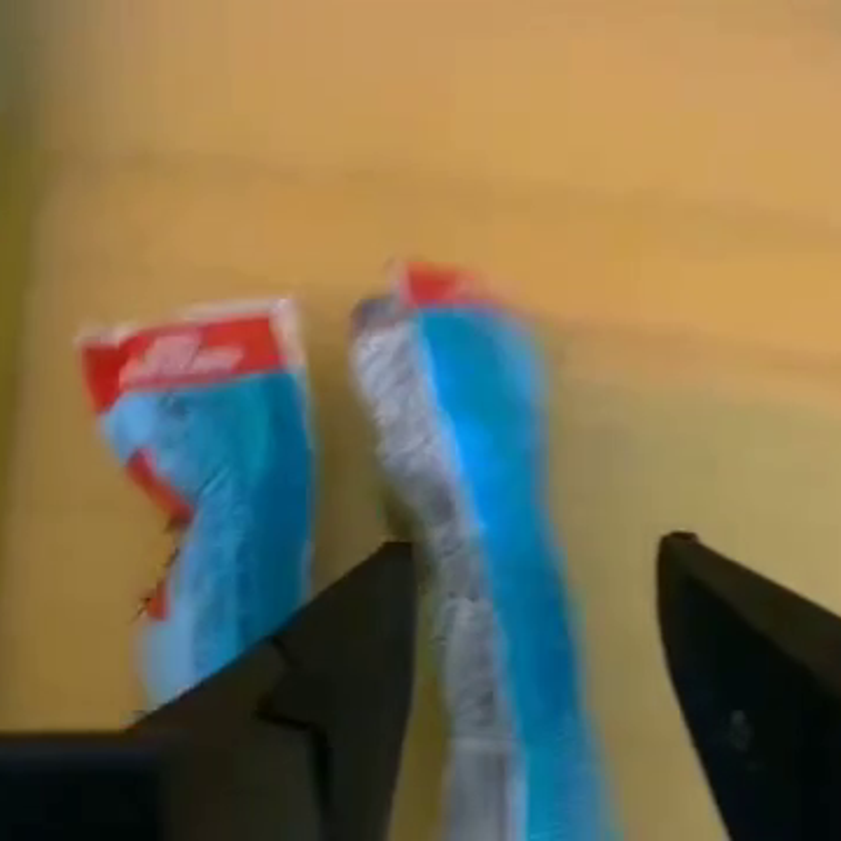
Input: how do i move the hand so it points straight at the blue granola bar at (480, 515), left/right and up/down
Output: 0.7 centimetres left; 0.6 centimetres up
